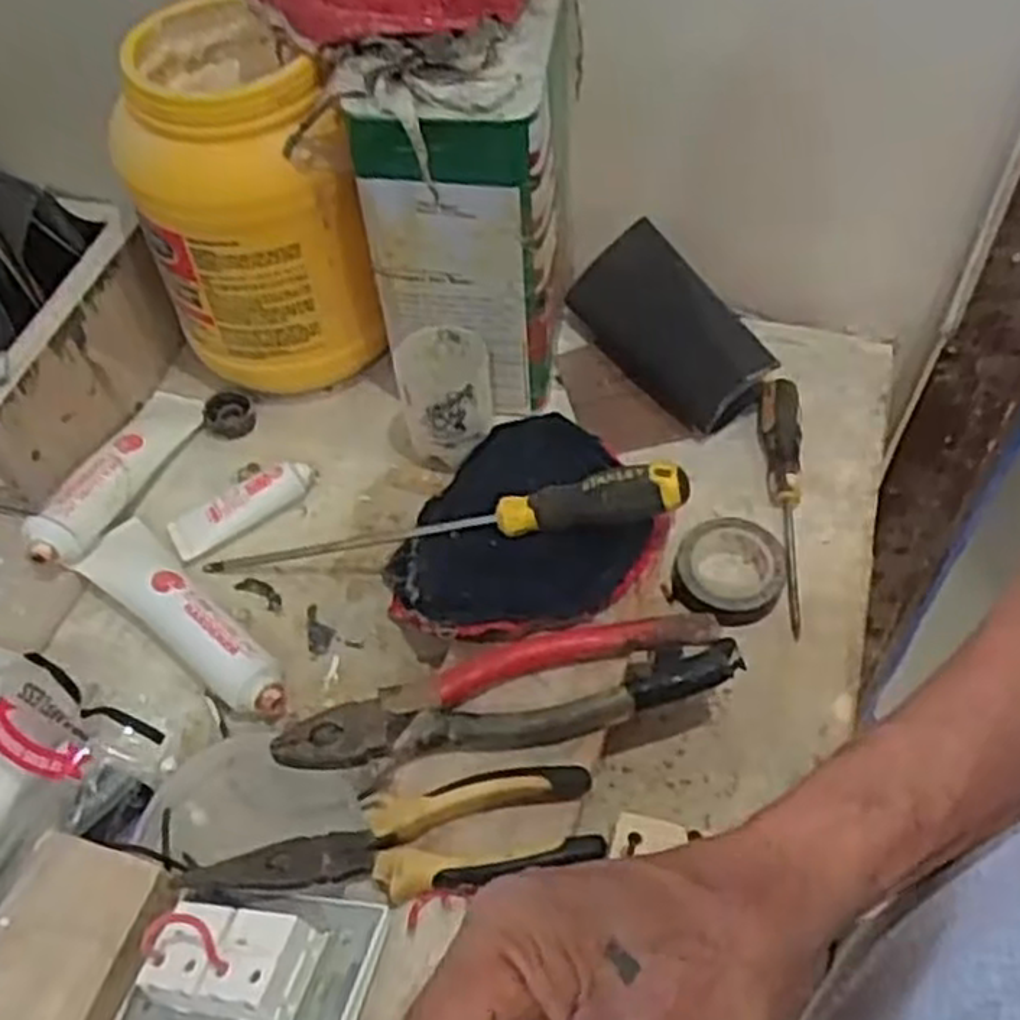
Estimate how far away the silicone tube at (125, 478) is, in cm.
66.5
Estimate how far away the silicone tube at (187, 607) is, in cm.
60.4
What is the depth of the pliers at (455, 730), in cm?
51.7
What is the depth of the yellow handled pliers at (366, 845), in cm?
46.9
